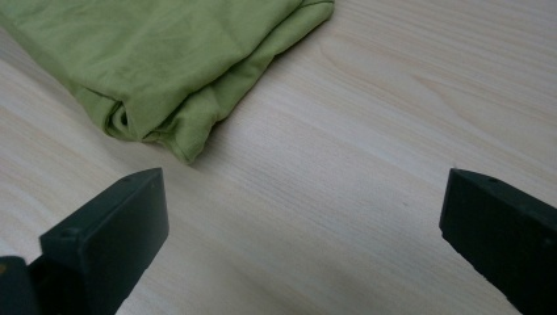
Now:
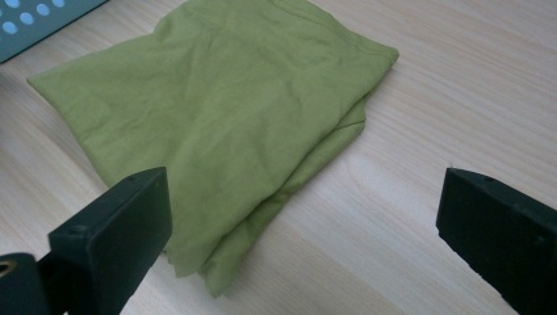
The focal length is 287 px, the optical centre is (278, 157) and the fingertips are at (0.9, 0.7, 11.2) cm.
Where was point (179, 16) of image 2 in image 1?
out of view
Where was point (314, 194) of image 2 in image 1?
[289, 74]
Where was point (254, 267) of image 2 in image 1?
[230, 142]
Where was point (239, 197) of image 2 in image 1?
[205, 59]
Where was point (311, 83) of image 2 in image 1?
out of view
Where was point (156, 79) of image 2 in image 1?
out of view
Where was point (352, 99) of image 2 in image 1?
out of view
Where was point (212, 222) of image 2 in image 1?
[174, 76]
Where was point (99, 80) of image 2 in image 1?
out of view
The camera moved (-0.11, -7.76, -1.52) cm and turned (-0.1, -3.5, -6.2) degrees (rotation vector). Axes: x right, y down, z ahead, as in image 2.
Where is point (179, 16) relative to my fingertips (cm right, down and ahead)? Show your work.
In image 1: out of view, so can't triangulate
Estimated depth ≈ 25.7 cm
Right of the camera ≈ -8.9 cm
Down from the camera ≈ -12.8 cm
Offset = (right, down, depth) − fingertips = (-8.9, -12.8, 25.7) − (0.9, 0.7, 11.2) = (-9.8, -13.5, 14.5) cm
Between the fingers? no
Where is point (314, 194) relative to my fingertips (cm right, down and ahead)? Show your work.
In image 1: (289, 74)
Lens distortion: small
Without the rotation = (289, 74) rotated by (0.1, 3.5, 6.2) degrees = (316, 76)
Shift in y = 76 − 194 = -118 px
Pixels from centre = 76 − 157 = -81 px
Depth = (focal length × move down − pixels from centre × move ahead) / shift = (287 × (-7.76) − (-81) × (-1.52)) / (-118) = (-2227.12 − 123.12) / (-118) = -2350.24 / (-118) = 19.9 cm
Right of the camera = (x − centre x) × depth / focal length = (314 − 278) × 19.9 / 287 = 2.5 cm
Down from the camera = (y − centre y) × depth / focal length = (194 − 157) × 19.9 / 287 = 2.6 cm
Offset = (right, down, depth) − fingertips = (2.5, 2.6, 19.9) − (0.9, 0.7, 11.2) = (1.6, 1.9, 8.7) cm
Between the fingers? no
